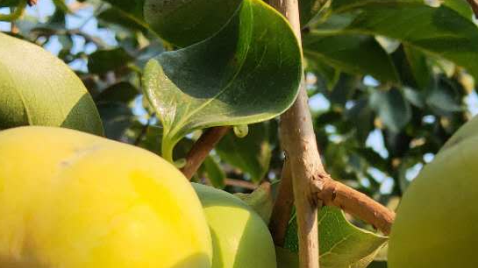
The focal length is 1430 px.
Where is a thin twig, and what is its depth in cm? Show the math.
Position in the image: (353, 202)
Endpoints: (313, 180), (390, 223)
Size in the image = sqrt((390 - 313)^2 + (223 - 180)^2) = 88 px
Actual size: about 2.1 cm
Distance = focal length * actual size / size in the image = 1430 * 2.1 / 88 = 34.1 cm
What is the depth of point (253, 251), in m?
0.381
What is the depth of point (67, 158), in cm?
30.3
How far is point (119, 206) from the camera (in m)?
0.298
